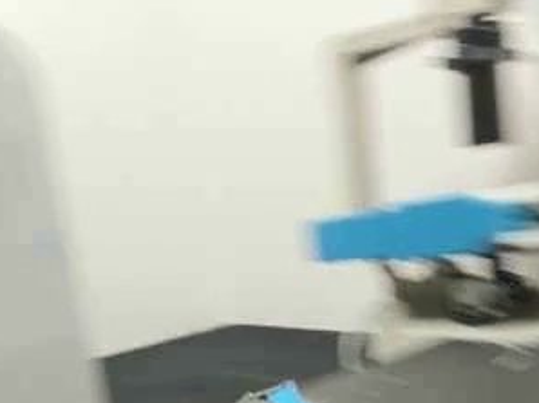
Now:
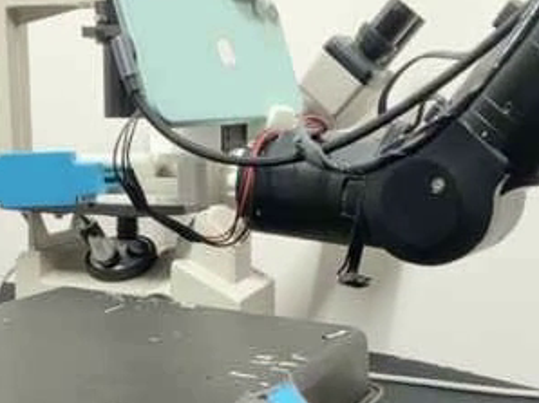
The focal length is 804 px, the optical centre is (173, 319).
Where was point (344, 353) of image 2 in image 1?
out of view
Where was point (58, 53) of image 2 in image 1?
[400, 92]
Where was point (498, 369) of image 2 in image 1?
out of view
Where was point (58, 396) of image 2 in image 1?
out of view
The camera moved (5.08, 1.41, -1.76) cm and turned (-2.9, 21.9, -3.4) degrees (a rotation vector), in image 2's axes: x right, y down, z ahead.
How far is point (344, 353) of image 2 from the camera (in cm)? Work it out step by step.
Same point in image 1: out of view, so can't triangulate
Depth by eye ≈ 48.6 cm
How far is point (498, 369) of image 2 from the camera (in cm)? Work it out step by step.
Same point in image 1: out of view, so can't triangulate
Depth by eye ≈ 77.0 cm
